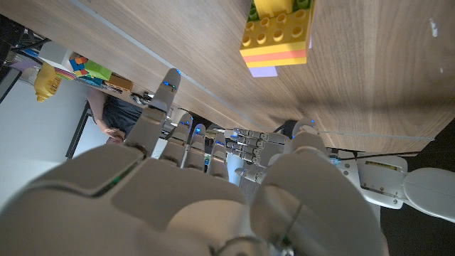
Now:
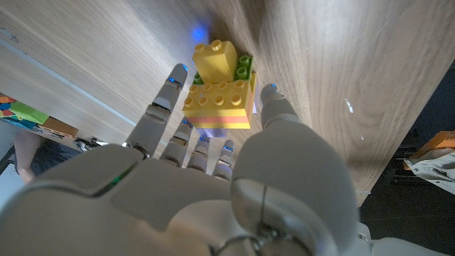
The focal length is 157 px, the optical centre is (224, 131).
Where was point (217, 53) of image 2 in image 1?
out of view
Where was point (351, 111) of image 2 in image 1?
[434, 34]
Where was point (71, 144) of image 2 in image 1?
[128, 98]
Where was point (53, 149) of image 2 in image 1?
[114, 104]
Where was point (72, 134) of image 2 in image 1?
[129, 89]
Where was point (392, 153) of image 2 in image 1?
out of view
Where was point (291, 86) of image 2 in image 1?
[358, 10]
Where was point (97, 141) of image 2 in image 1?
[149, 94]
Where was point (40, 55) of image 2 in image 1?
[106, 12]
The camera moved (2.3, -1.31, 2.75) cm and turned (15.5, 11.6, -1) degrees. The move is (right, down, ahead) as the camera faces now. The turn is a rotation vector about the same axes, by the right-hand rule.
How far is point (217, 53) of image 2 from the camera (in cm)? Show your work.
Match in image 1: out of view, so can't triangulate
Depth by eye ≈ 12.0 cm
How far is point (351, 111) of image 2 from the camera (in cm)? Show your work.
Match in image 1: (434, 34)
Lens distortion: small, but non-square pixels can throw off triangulation
Depth by eye ≈ 19.6 cm
